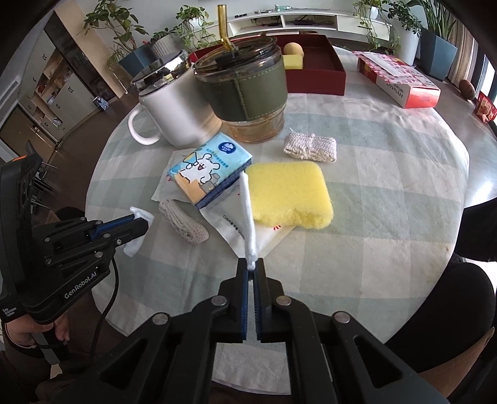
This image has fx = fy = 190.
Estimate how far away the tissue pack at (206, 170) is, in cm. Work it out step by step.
Physical size: about 7.2 cm
Edge pixels: (183, 191), (239, 144)
Apparent size = sqrt((239 - 183)^2 + (191 - 144)^2) = 73 px
Distance from the camera = focal length * physical size / apparent size = 190 * 7.2 / 73 = 18.7 cm
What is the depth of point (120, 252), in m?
0.202
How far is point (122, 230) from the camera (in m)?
0.146
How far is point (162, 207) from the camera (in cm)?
17.7
